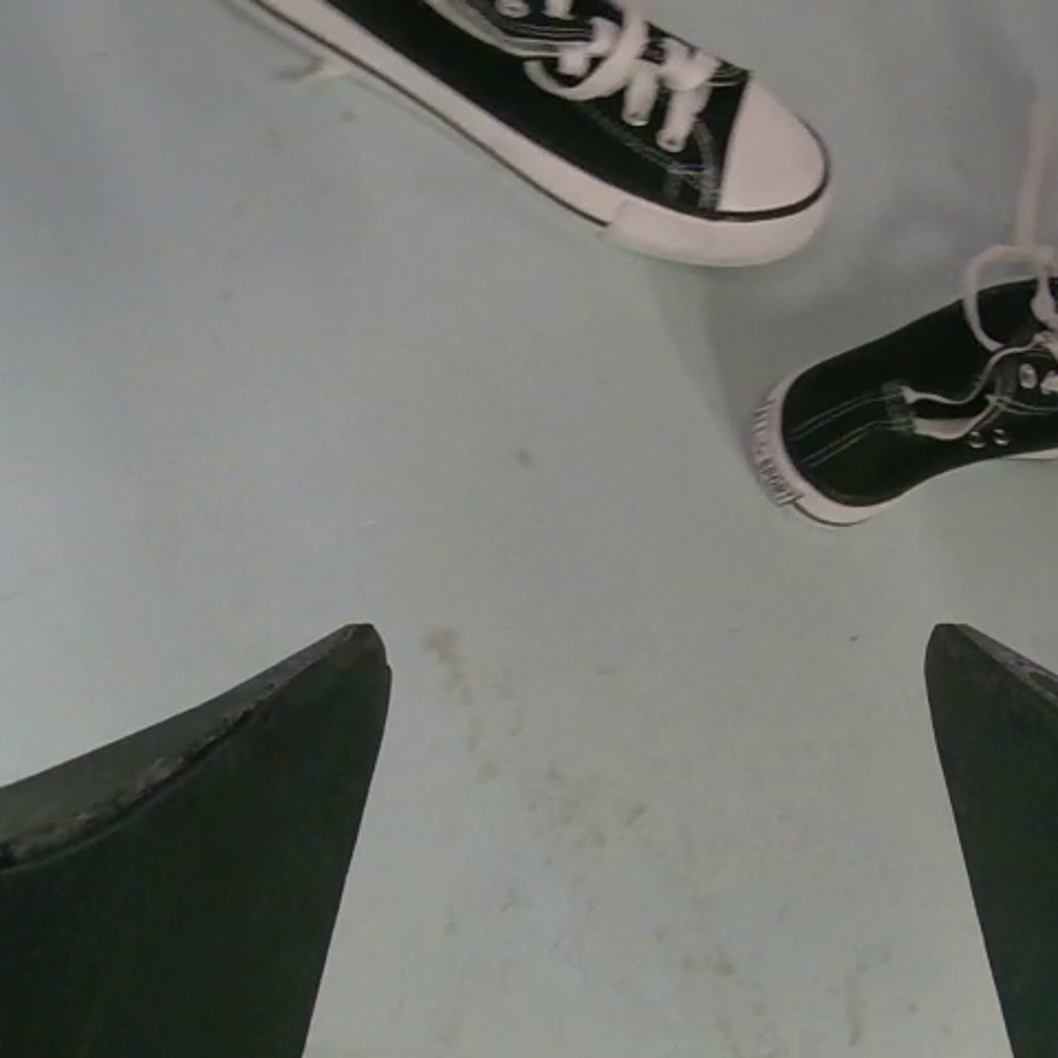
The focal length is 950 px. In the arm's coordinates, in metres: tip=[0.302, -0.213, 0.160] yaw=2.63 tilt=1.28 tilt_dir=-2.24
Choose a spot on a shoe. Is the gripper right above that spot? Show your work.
Shoe: pixel (631, 122)
Spot straight below the gripper: (400, 755)
Offset right in the image ≈ 0.054 m
Offset up in the image ≈ 0.227 m
Image right, in the arm's axes = (cos(yaw), sin(yaw)) = (cos(2.63), sin(2.63)) = (-0.872, 0.490)
Image up, in the arm's axes = (-sin(yaw), cos(yaw)) = (-0.490, -0.872)
Move = offset right × image right + offset up × image up = 0.054 × (-0.872, 0.490) + 0.227 × (-0.490, -0.872) = (-0.158, -0.171) m
Target = tip + move = (0.302, -0.213) + (-0.158, -0.171) = (0.144, -0.384) m
Length of the move = √((-0.158)² + (-0.171)²) = 0.233 m
Lined up (within 0.02 m)? 0.233 ≥ 0.02, so no
